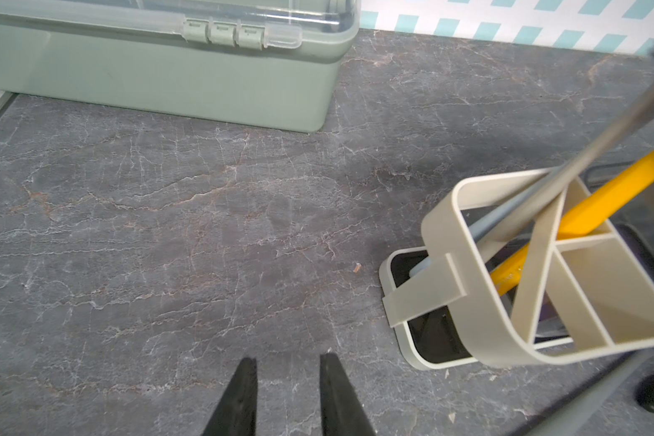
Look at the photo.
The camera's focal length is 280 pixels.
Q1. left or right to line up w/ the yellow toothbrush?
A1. right

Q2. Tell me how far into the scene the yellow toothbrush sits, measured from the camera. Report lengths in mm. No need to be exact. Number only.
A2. 129

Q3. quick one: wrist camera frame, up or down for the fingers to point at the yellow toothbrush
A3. up

